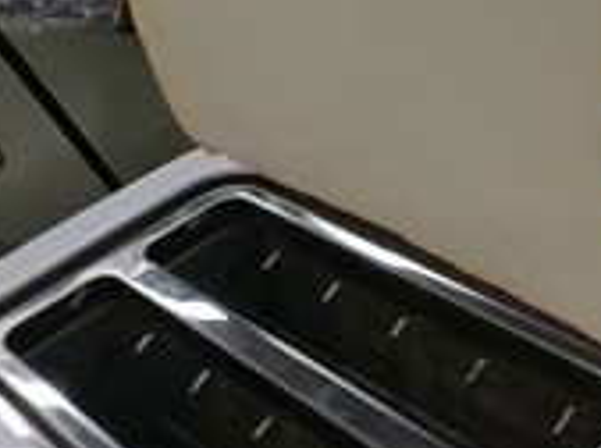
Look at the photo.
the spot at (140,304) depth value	11.5 in
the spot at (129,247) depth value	12.0 in
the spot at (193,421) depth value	10.6 in
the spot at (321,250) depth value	11.7 in
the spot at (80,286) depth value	11.7 in
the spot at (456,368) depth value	10.3 in
